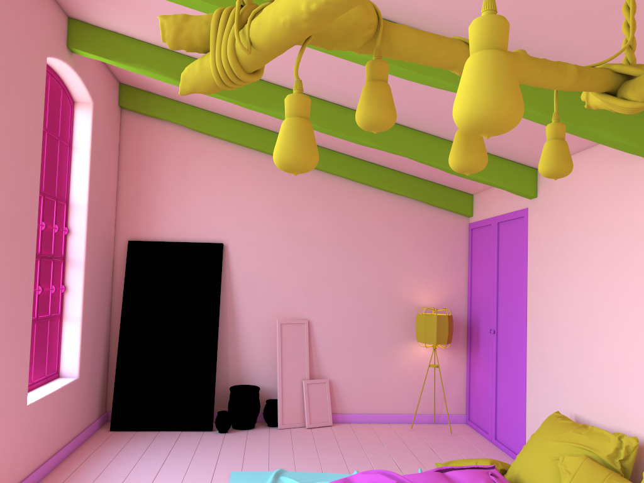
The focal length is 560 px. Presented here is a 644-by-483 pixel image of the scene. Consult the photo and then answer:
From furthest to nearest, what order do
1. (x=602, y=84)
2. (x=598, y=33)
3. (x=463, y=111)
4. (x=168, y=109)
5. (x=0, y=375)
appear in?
(x=168, y=109), (x=0, y=375), (x=598, y=33), (x=602, y=84), (x=463, y=111)

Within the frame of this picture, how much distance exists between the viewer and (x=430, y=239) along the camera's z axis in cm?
723

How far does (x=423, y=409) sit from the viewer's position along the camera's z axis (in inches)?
280

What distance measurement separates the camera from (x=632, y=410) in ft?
12.8

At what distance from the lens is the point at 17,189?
4.22 meters

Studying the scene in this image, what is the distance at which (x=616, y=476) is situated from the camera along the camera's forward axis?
11.5ft

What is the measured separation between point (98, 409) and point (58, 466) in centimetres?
133

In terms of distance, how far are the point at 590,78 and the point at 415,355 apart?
5757 mm

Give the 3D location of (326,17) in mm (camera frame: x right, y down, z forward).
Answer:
(8, -456, 1107)

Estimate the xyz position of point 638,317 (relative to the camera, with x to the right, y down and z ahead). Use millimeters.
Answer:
(2201, 487, 3885)

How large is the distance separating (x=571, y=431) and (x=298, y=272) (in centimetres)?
383

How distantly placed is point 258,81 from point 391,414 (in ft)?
14.3

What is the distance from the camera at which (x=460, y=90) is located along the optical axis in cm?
82

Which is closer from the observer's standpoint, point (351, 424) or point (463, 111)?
point (463, 111)

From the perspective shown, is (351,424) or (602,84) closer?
(602,84)

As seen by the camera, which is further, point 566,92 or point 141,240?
point 141,240

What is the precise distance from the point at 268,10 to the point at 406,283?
6179mm

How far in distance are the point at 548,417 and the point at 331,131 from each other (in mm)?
3134

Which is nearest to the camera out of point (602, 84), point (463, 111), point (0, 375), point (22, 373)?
point (463, 111)

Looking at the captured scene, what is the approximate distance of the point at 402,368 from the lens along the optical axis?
711 cm

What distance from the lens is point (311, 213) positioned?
7106mm

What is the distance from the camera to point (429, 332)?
6674 millimetres

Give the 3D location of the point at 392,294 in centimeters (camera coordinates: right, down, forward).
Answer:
(91, 60, 715)
